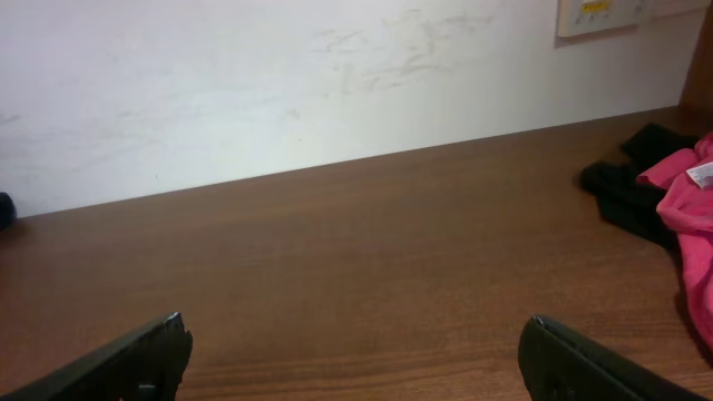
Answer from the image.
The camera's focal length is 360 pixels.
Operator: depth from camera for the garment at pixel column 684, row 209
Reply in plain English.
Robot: The z-distance from the camera to the garment at pixel column 684, row 209 is 335 mm.
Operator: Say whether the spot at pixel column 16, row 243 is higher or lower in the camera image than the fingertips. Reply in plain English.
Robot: The spot at pixel column 16, row 243 is higher in the camera image.
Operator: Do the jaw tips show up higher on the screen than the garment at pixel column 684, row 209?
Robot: No.
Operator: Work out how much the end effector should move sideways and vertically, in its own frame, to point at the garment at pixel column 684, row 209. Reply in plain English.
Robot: In the end effector's frame, pointing the fingers straight at the garment at pixel column 684, row 209 calls for a shift of 308 mm right and 77 mm down.
